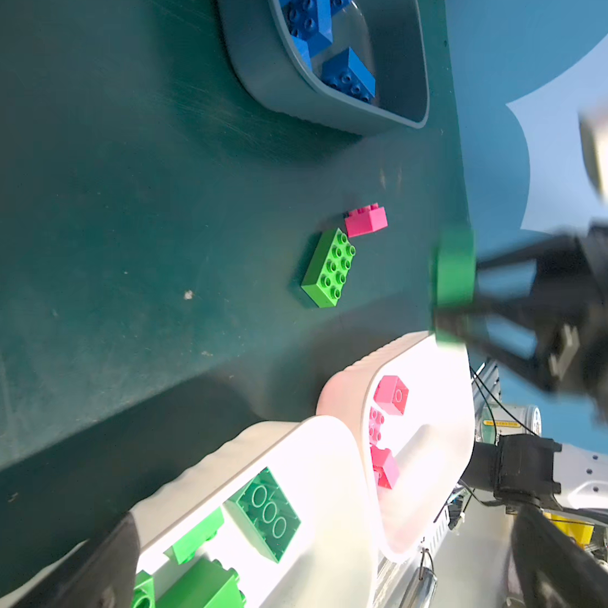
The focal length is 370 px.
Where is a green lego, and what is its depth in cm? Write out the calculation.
Position in the image: (334, 253)
Opposite edges: (315, 302), (344, 232)
Apparent size = sqrt((344 - 315)^2 + (302 - 232)^2) = 76 px
Real size: about 6.5 cm
Depth = focal length * real size / apparent size = 370 * 6.5 / 76 = 31.6 cm
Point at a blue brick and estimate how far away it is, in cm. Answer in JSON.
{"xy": [345, 75], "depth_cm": 34.3}
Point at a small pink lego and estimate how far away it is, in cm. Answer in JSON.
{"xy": [367, 219], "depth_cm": 37.0}
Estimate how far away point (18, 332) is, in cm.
17.1
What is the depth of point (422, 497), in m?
0.390
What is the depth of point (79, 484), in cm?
18.8
